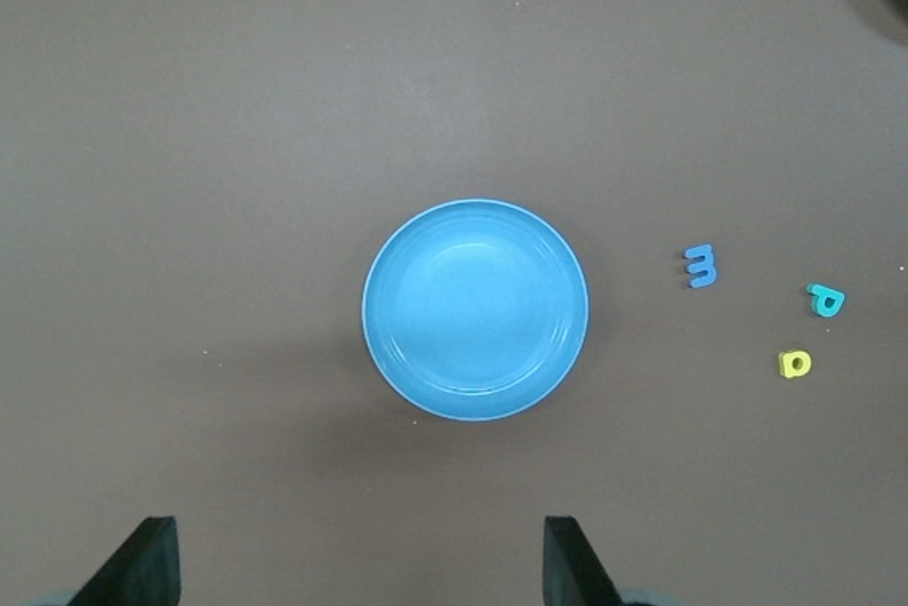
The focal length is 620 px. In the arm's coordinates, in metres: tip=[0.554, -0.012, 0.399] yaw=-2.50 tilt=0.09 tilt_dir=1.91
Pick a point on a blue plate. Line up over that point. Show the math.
Blue plate: at (477, 296)
Where the gripper would land: (401, 289)
Gap right in the picture ≈ 0.067 m
Gap up in the picture ≈ -0.007 m
Picture right, in the arm's axes = (cos(yaw), sin(yaw)) = (cos(-2.50), sin(-2.50)) = (-0.801, -0.598)
Picture up, in the arm's axes = (-sin(yaw), cos(yaw)) = (0.598, -0.801)
Move = gap right · picture right + gap up · picture up = 0.067 · (-0.801, -0.598) + (-0.007) · (0.598, -0.801) = (-0.058, -0.034) m
Goal = tip + move = (0.554, -0.012) + (-0.058, -0.034) = (0.496, -0.046) m
Length of the move = √((-0.058)² + (-0.034)²) = 0.067 m
Lined up already (within 0.02 m)? 0.067 ≥ 0.02, so no
